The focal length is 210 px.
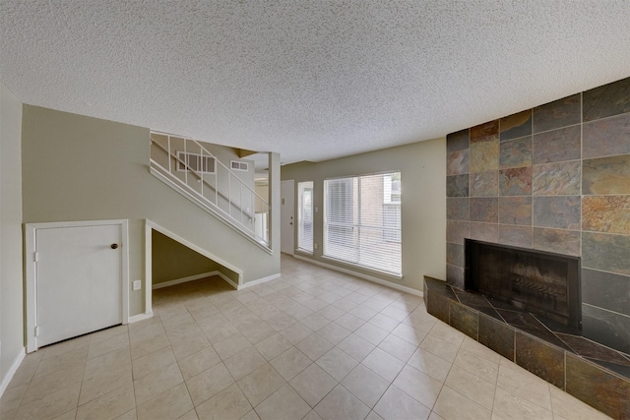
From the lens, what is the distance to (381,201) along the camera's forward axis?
3.79 m

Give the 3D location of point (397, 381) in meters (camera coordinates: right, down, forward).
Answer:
(0.68, 1.41, 1.73)

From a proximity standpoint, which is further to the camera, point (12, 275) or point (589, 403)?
point (12, 275)

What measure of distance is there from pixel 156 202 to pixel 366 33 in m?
2.93

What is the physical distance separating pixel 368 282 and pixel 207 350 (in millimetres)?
2725

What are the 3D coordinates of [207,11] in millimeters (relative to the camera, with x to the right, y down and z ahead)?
(-537, -991, 1046)

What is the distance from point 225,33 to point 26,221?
8.79 ft

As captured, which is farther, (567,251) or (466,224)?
(466,224)

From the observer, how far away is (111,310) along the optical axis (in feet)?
8.05

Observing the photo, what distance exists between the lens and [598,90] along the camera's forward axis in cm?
179

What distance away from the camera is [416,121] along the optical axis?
245cm

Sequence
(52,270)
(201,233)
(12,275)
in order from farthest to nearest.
1. (201,233)
2. (52,270)
3. (12,275)

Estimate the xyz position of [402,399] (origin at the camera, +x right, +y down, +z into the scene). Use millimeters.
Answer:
(649, 1416, 1563)

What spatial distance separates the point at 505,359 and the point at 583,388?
46 cm

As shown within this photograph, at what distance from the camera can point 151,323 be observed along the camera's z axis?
2553 millimetres

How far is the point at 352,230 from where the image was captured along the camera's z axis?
4.27 metres

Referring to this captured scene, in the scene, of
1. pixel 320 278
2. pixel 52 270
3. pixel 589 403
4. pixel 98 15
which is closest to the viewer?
pixel 98 15

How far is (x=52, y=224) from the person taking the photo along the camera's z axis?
213 centimetres

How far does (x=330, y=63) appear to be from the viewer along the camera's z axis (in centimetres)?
143

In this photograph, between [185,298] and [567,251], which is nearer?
[567,251]

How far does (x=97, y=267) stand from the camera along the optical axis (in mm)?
2371

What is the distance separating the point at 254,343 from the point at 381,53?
2.74m

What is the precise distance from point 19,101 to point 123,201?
1147 millimetres
